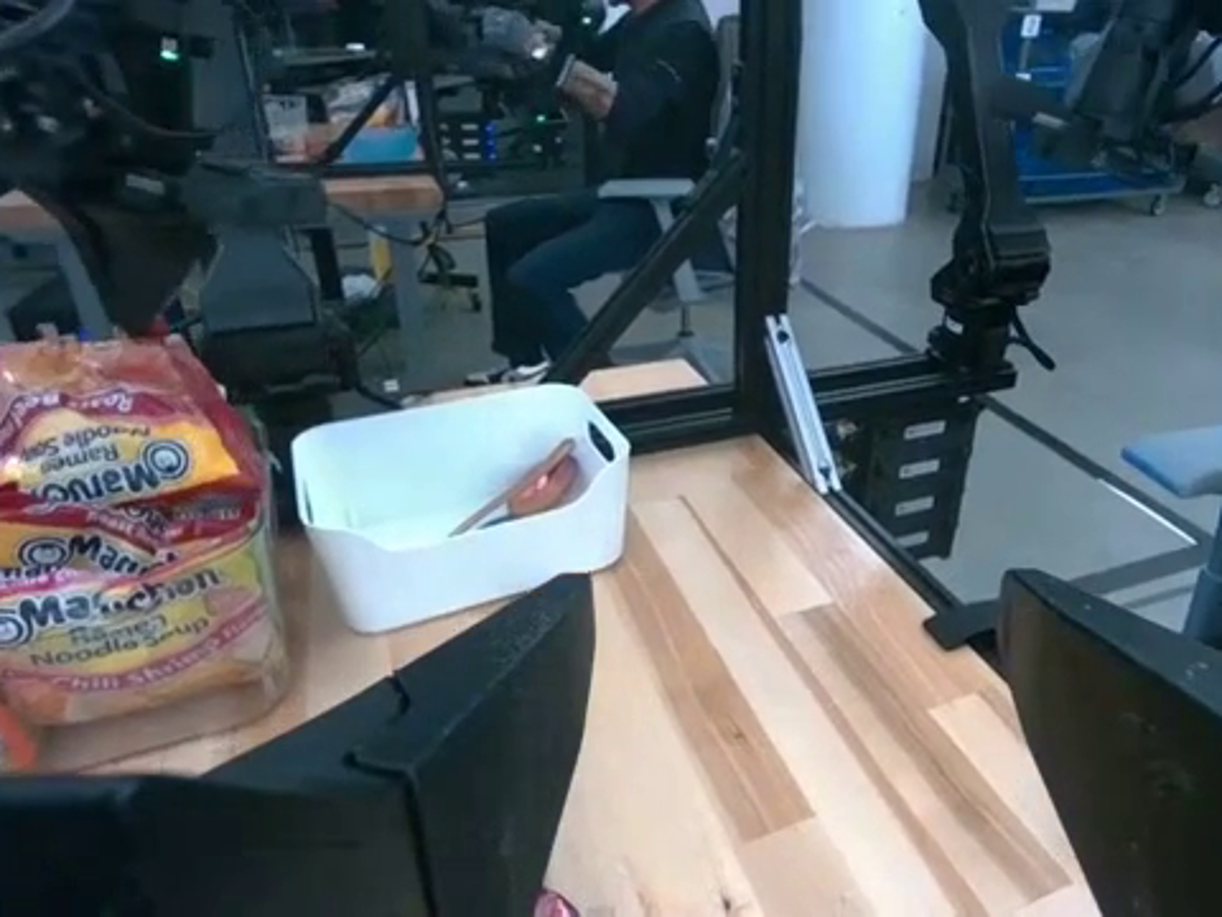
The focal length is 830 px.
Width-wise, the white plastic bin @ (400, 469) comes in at 0.192 m.
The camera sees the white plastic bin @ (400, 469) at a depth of 0.594 m.
